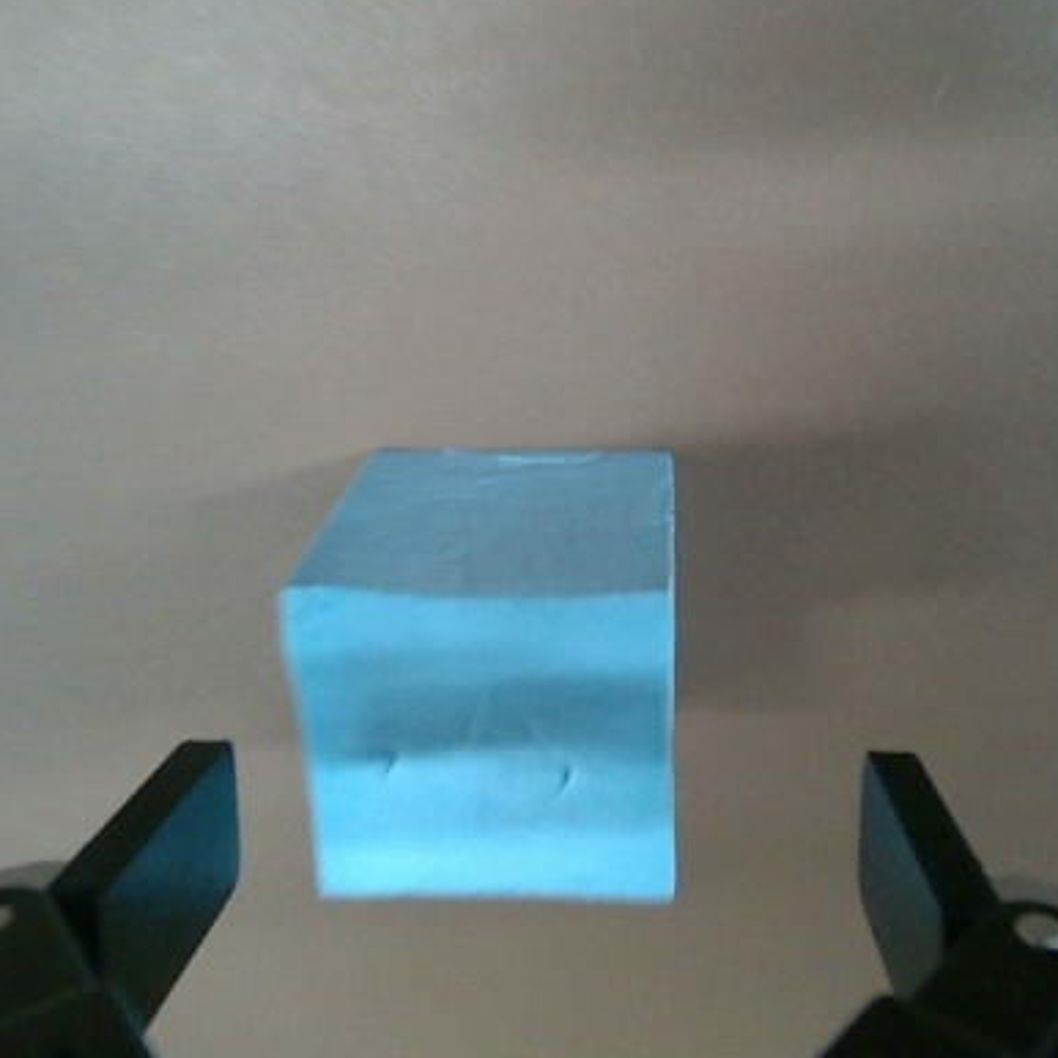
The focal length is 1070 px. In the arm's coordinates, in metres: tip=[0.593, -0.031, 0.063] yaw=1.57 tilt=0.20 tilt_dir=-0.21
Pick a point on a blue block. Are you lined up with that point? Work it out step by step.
Blue block: pixel (486, 661)
Where the gripper would land: (550, 811)
Offset right in the picture ≈ -0.009 m
Offset up in the picture ≈ 0.027 m
Picture right, in the arm's axes = (cos(yaw), sin(yaw)) = (cos(1.57), sin(1.57)) = (0.001, 1.000)
Picture up, in the arm's axes = (-sin(yaw), cos(yaw)) = (-1.000, 0.001)
Move = offset right · picture right + offset up · picture up = -0.009 · (0.001, 1.000) + 0.027 · (-1.000, 0.001) = (-0.027, -0.009) m
New position = tip + move = (0.593, -0.031) + (-0.027, -0.009) = (0.566, -0.040) m
Length of the move = √((-0.027)² + (-0.009)²) = 0.028 m
Lined up (within 0.02 m)? 0.028 ≥ 0.02, so no
